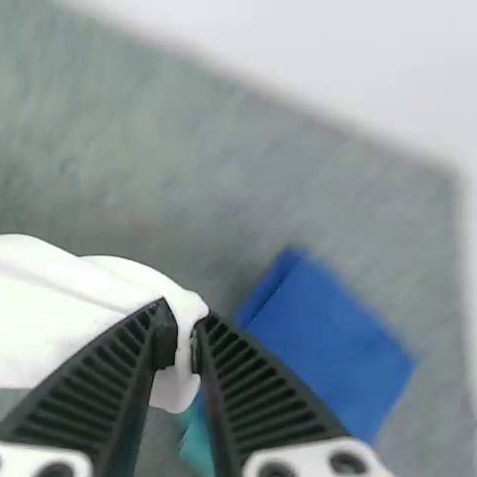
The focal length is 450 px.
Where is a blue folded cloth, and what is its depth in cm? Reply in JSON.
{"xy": [324, 333], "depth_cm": 36.3}
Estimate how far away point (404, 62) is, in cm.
46.2
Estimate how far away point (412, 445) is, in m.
0.442
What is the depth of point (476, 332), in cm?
52.5
